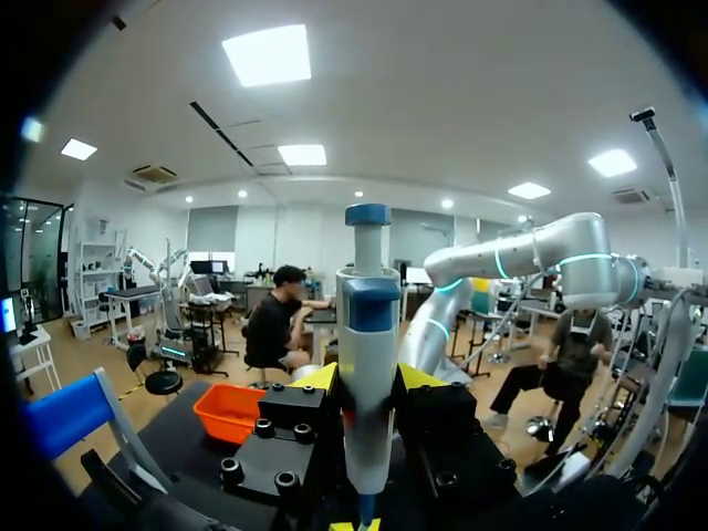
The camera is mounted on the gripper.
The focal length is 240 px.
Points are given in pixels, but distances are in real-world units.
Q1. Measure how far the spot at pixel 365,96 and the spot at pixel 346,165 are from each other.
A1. 162 cm.

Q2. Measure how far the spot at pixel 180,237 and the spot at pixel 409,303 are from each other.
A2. 610 cm.

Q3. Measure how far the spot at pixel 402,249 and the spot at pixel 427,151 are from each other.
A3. 304 cm.

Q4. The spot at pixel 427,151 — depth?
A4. 258 cm.

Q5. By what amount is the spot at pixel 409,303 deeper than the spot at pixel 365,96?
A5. 373 cm.

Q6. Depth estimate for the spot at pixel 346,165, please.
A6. 322 cm.

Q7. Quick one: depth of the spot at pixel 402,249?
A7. 547 cm.

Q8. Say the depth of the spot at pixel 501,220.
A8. 548 cm.

